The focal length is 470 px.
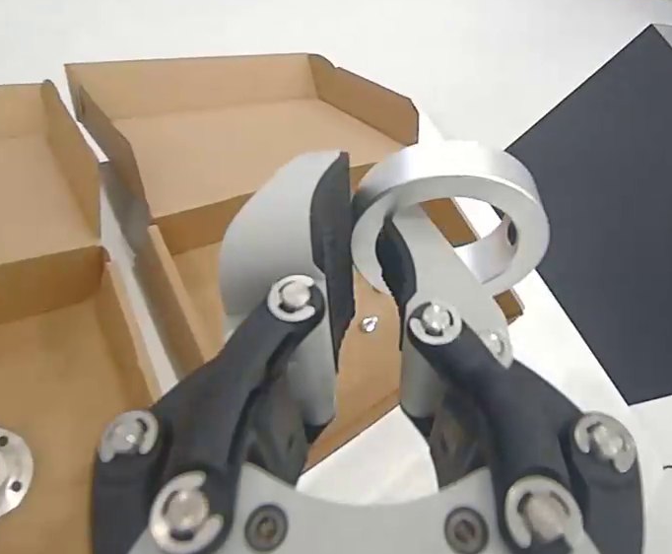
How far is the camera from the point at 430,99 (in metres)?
2.015

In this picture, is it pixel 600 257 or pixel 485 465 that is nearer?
pixel 485 465

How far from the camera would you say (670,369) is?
3.645ft

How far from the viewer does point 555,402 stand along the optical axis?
79mm

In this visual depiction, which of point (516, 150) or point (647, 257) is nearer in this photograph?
point (647, 257)

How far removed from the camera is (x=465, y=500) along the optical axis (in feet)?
0.218

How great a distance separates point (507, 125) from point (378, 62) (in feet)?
2.452

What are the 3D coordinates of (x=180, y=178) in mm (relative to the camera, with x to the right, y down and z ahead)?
(-137, -86, 416)

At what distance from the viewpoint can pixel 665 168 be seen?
0.947m

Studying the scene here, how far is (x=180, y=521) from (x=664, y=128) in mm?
1172

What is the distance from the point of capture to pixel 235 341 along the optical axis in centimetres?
8.9

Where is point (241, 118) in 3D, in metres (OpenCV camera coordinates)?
(-0.113, -0.188, 0.550)

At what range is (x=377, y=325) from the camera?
496 millimetres

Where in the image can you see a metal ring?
(433, 164)

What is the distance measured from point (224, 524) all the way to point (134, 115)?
0.549 metres

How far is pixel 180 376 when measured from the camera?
1.311 feet

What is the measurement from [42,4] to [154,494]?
172.9 centimetres
